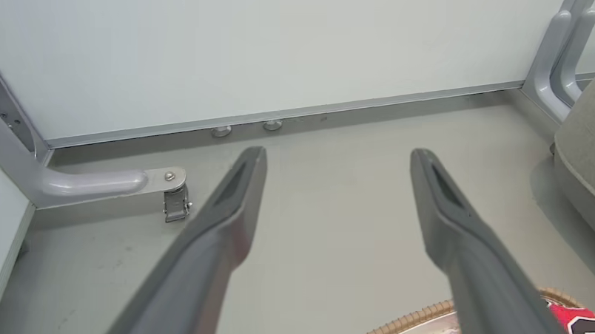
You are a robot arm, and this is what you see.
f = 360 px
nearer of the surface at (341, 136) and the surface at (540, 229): the surface at (540, 229)
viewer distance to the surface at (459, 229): 7.6 centimeters
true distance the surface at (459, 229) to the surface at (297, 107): 60.9 centimeters
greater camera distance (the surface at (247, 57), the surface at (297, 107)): the surface at (297, 107)
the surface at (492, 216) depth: 59.0 centimeters
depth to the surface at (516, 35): 64.2 centimeters
